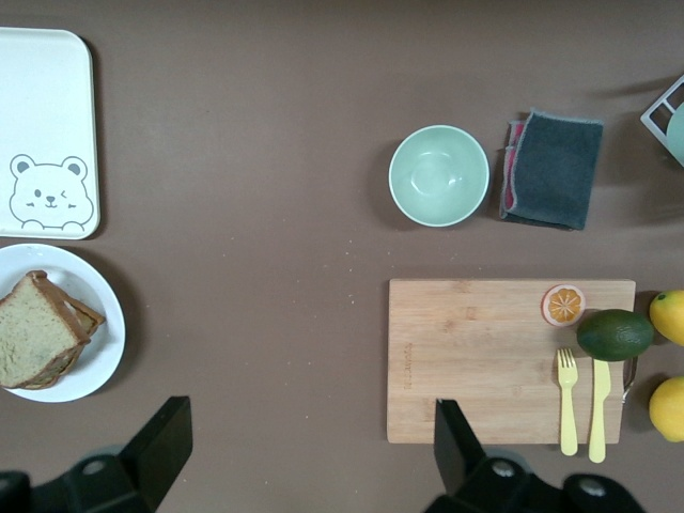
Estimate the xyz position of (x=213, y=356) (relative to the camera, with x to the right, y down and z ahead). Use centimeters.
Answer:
(-19.0, 14.1, 59.5)

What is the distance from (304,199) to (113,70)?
0.301 m

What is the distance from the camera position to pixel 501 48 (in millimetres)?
523

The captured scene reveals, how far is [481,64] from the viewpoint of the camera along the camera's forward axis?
0.526 metres

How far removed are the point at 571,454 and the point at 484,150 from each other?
1.459 feet

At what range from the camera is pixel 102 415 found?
24.19 inches

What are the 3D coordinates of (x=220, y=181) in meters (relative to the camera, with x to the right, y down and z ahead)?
(-0.167, -0.104, 0.557)

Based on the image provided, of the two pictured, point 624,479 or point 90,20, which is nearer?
point 90,20

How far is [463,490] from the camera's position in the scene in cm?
9.7

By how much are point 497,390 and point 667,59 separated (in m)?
0.482

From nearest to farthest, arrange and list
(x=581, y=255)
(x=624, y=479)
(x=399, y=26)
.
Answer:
(x=399, y=26) < (x=581, y=255) < (x=624, y=479)

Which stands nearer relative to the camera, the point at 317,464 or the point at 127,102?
the point at 127,102

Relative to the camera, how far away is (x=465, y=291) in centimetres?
55.6

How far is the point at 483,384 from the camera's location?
1.888 ft

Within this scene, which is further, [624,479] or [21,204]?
[624,479]

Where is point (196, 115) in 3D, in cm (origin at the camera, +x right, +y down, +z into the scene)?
(-19.7, -18.9, 54.5)

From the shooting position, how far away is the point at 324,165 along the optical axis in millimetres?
551

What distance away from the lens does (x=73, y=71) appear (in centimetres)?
53.5

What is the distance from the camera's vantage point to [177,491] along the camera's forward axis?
629 millimetres

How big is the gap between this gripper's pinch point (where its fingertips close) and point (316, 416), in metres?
0.474

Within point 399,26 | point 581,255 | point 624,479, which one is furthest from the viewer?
point 624,479

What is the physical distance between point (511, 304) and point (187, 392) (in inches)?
18.82

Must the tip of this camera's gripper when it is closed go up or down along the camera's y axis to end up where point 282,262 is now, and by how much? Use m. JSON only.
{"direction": "up", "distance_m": 0.054}

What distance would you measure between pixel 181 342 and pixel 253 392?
128 mm

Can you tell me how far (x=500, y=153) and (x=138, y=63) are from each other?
490 mm

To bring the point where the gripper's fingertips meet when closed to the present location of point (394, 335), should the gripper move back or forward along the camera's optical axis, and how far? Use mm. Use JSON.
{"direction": "forward", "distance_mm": 404}

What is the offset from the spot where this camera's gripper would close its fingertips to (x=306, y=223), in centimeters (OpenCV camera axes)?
(-4.1, -10.7, 39.9)
